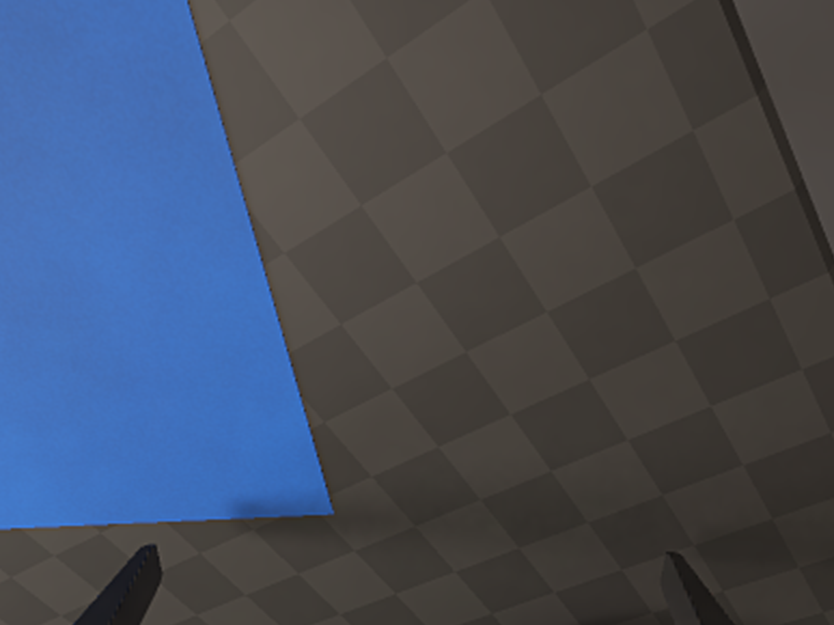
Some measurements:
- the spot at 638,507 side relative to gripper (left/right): right
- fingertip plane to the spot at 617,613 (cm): 0.8
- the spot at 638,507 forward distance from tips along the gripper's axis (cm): 0.5
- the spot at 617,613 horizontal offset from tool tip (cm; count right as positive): 4.5
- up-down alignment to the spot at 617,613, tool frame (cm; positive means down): 2.2
